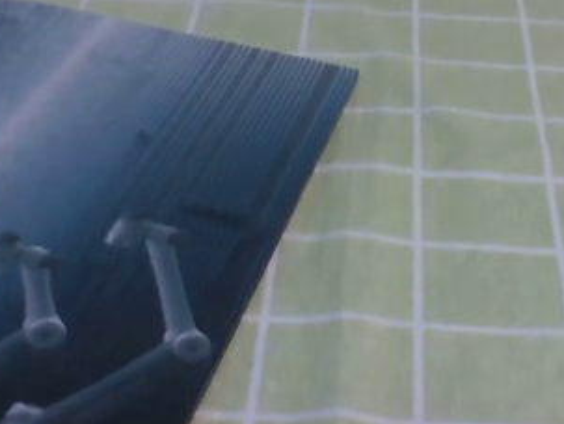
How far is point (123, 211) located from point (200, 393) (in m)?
0.088

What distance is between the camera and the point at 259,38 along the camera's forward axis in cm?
47.6

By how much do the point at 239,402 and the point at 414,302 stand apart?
0.223 ft

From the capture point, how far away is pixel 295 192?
0.391 metres

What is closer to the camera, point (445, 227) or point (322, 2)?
point (445, 227)

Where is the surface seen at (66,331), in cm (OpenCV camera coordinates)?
(-6.3, 3.6, 33.5)

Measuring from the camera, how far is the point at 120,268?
358 mm

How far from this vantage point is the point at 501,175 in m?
0.402

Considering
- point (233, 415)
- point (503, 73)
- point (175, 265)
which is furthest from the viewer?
point (503, 73)

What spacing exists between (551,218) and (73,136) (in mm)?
174

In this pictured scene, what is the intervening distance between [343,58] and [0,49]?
0.448ft

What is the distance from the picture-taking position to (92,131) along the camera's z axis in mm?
419

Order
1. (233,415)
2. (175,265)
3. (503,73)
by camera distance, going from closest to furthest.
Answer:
(233,415) → (175,265) → (503,73)

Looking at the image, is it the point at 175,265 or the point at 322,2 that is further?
the point at 322,2

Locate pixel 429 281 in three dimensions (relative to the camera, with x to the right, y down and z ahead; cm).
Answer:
(4.7, 2.2, 35.6)

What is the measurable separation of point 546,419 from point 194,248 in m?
0.127

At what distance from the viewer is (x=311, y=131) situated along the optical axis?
422mm

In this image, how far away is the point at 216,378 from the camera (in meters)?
0.323

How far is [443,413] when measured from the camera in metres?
0.311

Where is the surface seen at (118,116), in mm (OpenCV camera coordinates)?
(-61, -36, 427)

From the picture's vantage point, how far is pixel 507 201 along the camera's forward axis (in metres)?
0.390

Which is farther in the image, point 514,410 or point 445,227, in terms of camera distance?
point 445,227

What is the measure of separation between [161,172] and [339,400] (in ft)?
0.402
